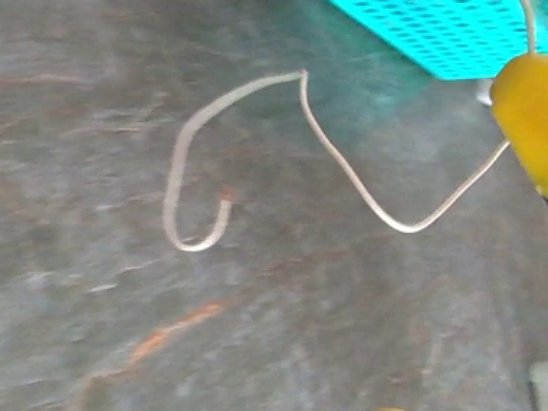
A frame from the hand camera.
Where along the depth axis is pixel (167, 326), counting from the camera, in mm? 228
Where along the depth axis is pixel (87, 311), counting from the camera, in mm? 200
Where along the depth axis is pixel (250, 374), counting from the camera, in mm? 260
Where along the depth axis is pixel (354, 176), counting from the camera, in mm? 361
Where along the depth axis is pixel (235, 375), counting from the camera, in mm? 252
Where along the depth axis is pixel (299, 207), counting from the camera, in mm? 313
